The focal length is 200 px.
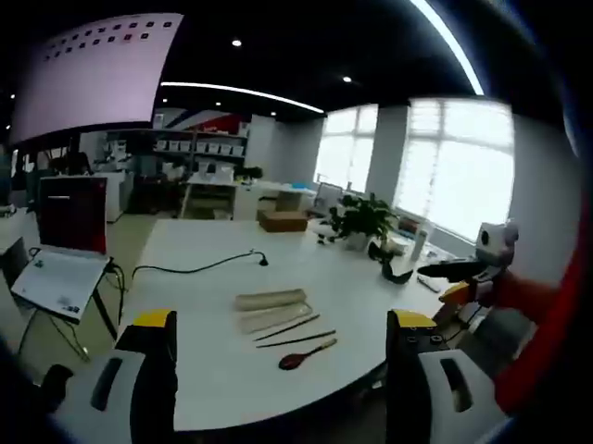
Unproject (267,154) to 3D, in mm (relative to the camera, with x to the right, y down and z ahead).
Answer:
(-791, -2326, 6288)

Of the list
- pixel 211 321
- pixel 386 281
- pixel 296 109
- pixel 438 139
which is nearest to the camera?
pixel 211 321

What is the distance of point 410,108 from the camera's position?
2366 millimetres

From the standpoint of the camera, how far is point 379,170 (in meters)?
3.052

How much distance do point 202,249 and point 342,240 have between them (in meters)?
0.906

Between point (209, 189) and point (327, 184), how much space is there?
9.790 ft

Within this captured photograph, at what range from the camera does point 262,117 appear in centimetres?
582.9

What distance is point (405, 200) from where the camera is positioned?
2659mm

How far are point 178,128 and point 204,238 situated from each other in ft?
19.335

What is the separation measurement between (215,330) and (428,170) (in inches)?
119.11

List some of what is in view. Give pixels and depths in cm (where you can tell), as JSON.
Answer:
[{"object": "wooden spoon", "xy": [306, 354], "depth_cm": 41.1}, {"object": "black cable", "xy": [199, 268]}, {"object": "cardboard box", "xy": [282, 220], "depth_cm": 125.7}, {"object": "laptop", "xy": [60, 277]}, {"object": "beige rolled cutlery case", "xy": [271, 301], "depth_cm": 58.8}, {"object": "white table", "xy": [204, 370], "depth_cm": 31.0}]

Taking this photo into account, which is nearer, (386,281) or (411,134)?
(386,281)

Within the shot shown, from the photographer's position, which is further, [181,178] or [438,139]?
[181,178]

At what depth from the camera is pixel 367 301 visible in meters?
0.679

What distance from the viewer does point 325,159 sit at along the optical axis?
476.9 cm

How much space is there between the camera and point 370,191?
3264mm

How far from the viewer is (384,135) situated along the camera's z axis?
2.885 meters

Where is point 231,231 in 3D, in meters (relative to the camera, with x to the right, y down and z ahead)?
(-0.352, 0.045, 1.124)
